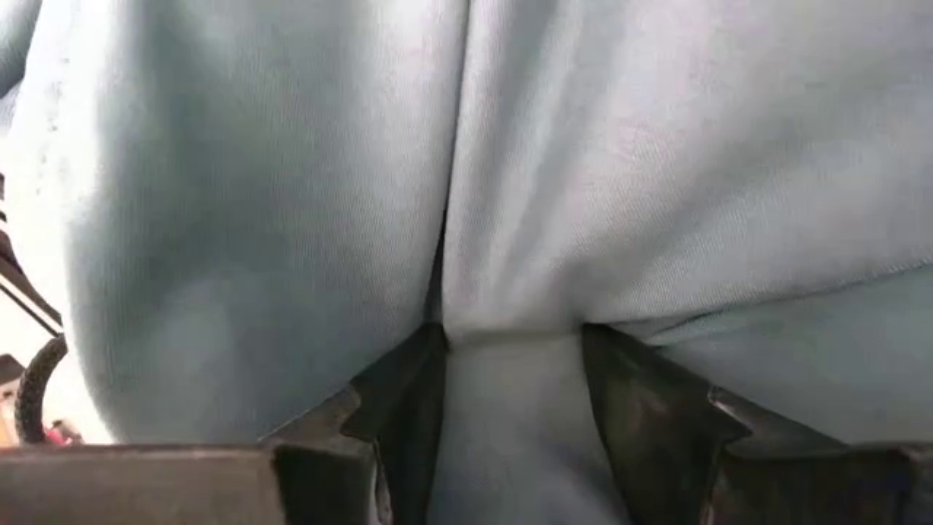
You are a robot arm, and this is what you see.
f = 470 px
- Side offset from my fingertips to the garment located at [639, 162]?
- right 22 mm
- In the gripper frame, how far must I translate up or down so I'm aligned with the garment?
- up 43 mm
